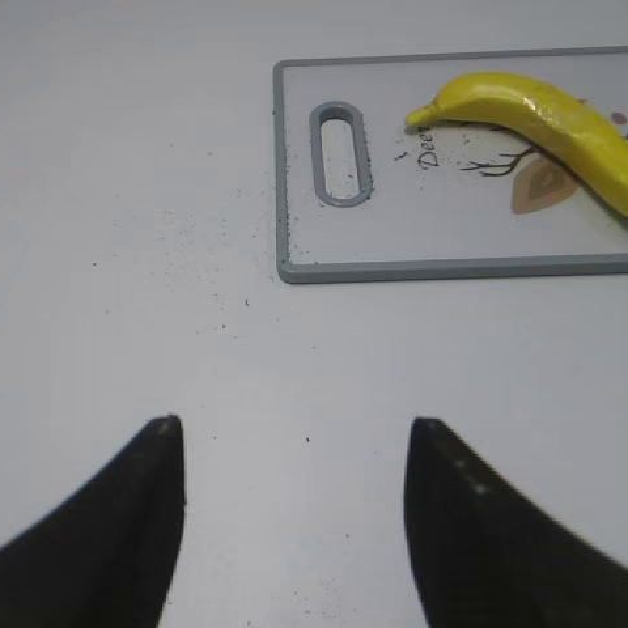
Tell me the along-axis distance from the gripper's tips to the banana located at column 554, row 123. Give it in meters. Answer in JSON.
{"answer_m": 0.350}
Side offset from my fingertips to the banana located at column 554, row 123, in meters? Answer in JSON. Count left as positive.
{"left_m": -0.178}
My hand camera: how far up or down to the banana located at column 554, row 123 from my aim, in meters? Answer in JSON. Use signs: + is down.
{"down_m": -0.028}
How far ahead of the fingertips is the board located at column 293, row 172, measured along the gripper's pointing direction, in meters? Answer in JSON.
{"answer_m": 0.370}
